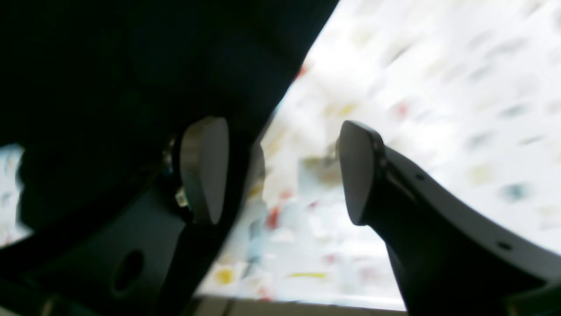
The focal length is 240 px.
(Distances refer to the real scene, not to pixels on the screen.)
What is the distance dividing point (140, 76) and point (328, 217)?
5.94 inches

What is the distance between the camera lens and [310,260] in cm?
16.9

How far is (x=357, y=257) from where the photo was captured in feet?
0.54

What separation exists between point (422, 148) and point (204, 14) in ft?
0.51

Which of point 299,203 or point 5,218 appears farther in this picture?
point 5,218

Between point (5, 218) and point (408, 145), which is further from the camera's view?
point (5, 218)

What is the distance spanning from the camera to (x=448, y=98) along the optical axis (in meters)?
0.14

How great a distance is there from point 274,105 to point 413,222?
0.11 meters

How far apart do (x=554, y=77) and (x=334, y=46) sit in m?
0.12

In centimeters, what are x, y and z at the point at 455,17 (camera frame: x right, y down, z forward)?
(9.4, -7.6, 12.8)

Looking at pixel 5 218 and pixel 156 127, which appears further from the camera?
pixel 5 218

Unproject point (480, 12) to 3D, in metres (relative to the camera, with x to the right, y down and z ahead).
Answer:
(0.106, -0.077, 0.126)

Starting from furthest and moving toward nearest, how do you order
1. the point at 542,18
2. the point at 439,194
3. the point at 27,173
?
the point at 27,173
the point at 542,18
the point at 439,194

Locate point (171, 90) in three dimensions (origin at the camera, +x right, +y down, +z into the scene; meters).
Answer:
(-0.068, -0.042, 0.149)

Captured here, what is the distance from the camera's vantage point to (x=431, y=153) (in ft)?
0.47

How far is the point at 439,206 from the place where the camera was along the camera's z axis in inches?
2.44

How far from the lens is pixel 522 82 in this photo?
0.422 ft

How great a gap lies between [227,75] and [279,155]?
62mm

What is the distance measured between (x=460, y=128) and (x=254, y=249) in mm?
154

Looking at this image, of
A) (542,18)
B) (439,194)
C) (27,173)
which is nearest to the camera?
(439,194)

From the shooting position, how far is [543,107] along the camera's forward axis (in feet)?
0.42

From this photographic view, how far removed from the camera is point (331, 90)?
0.480ft

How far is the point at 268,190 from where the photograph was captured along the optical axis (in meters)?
0.17
